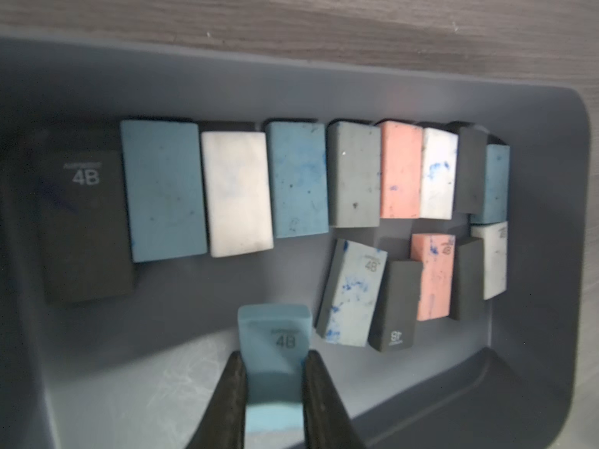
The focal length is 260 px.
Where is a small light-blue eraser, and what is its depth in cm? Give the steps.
Position in the image: (275, 327)
Edges: (273, 304), (282, 429)
Span in the image = √((282 − 273)² + (429 − 304)²) = 125 px
Real span ≈ 4.2 cm
Depth = focal length × real span / span in the image = 260 × 4.2 / 125 = 8.7 cm
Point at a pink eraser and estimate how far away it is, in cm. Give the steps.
Position in the image: (431, 249)
Edges: (429, 319), (433, 234)
Span in the image = √((433 − 429)² + (319 − 234)²) = 85 px
Real span ≈ 4.5 cm
Depth = focal length × real span / span in the image = 260 × 4.5 / 85 = 13.8 cm
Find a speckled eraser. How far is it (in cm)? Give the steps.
Position in the image: (357, 268)
Edges: (325, 288), (376, 300)
Span in the image = √((376 − 325)² + (300 − 288)²) = 52 px
Real span ≈ 2.6 cm
Depth = focal length × real span / span in the image = 260 × 2.6 / 52 = 13.0 cm
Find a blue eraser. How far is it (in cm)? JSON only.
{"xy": [161, 156], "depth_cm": 8.8}
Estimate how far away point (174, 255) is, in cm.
9.2
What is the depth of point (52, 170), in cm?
7.8
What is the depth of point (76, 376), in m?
0.093
